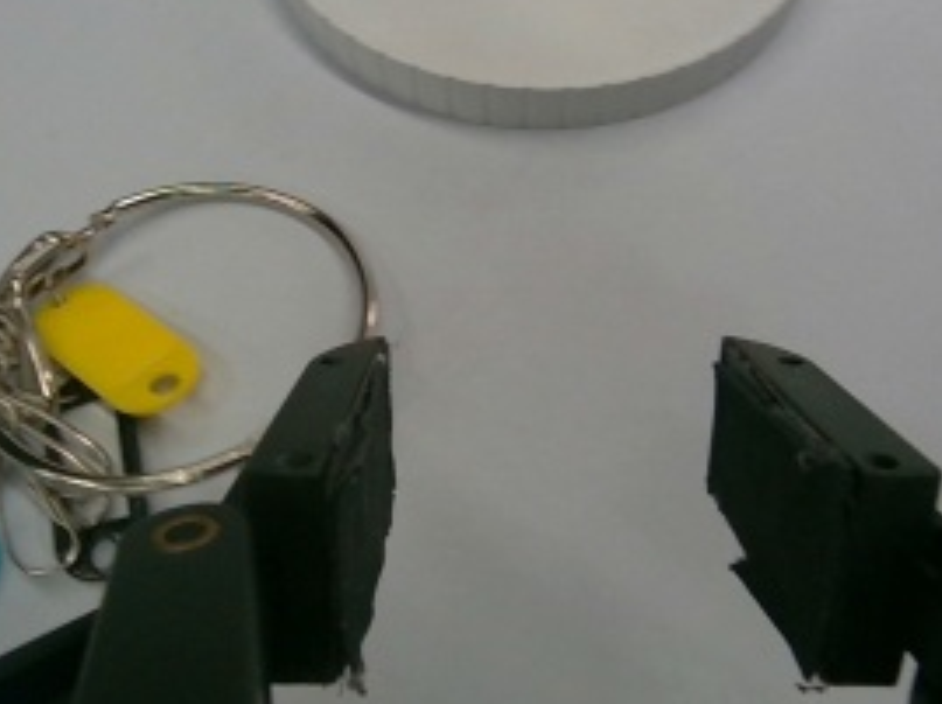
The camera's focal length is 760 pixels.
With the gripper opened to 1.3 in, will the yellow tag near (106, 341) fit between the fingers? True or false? true
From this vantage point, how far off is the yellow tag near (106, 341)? 17.8 cm
